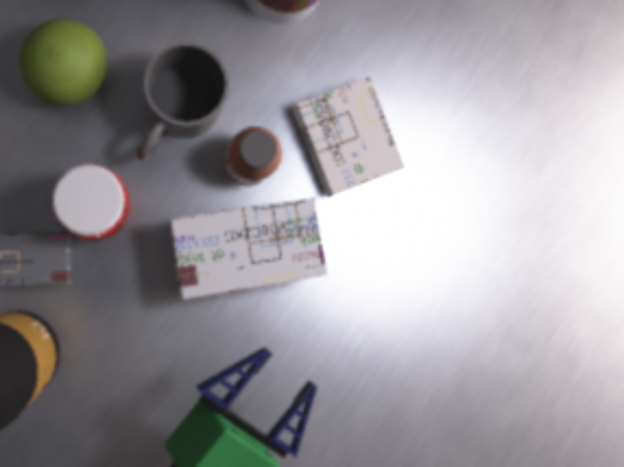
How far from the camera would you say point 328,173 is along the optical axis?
2.740 ft

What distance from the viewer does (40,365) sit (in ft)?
2.25

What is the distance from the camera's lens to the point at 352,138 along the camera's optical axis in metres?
0.84

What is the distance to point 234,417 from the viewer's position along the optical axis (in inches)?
27.57

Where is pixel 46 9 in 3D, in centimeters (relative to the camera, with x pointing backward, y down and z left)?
(-82.9, -20.5, 24.3)

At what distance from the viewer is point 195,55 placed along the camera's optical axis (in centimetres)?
79.8

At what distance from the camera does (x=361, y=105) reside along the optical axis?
84.2cm

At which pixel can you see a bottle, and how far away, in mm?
(252, 156), 758 mm

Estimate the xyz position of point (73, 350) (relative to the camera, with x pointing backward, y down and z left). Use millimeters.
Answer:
(-825, 103, 211)

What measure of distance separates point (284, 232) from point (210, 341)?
0.13m

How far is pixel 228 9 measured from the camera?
2.810ft

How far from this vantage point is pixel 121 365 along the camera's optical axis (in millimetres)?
831
